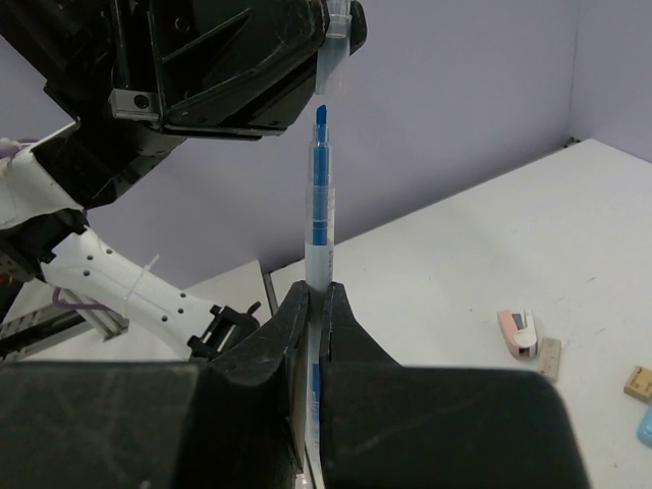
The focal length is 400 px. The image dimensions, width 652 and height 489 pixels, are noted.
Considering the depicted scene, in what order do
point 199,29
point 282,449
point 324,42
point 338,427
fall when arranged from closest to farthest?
point 338,427 < point 282,449 < point 324,42 < point 199,29

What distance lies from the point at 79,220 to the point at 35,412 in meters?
0.511

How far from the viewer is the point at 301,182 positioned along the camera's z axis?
0.740 metres

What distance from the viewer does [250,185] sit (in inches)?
28.15

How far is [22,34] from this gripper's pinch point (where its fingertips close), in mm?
221

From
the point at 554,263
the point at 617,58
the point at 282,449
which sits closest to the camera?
the point at 282,449

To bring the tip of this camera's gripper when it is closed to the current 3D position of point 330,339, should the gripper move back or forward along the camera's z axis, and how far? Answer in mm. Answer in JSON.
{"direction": "back", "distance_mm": 58}

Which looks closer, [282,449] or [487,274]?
[282,449]

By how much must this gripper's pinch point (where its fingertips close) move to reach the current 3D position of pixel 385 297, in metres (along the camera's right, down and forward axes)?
(0.086, 0.070, 0.482)

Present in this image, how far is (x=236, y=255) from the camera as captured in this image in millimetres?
783

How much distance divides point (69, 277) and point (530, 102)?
831 mm

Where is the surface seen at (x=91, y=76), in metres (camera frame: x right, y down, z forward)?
(-0.145, -0.098, 0.236)

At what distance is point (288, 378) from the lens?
0.068 m

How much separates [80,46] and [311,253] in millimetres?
191

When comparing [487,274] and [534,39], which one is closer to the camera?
[487,274]

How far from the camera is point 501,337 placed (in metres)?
0.520

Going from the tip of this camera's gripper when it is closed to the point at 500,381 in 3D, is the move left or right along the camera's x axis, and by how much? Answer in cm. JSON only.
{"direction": "right", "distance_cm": 2.0}

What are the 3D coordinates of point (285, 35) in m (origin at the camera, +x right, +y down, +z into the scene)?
(-0.015, -0.064, 0.123)

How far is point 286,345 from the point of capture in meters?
0.087

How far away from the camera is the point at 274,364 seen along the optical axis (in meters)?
0.075

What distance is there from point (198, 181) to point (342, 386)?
701 mm

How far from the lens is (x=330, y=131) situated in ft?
2.312

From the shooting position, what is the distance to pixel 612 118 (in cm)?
73.2

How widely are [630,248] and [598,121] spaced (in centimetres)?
32.3

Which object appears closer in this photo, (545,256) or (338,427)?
(338,427)

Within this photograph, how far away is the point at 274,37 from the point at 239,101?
0.101ft

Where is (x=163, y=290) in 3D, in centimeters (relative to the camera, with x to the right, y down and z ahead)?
(-20.1, 5.8, 46.8)
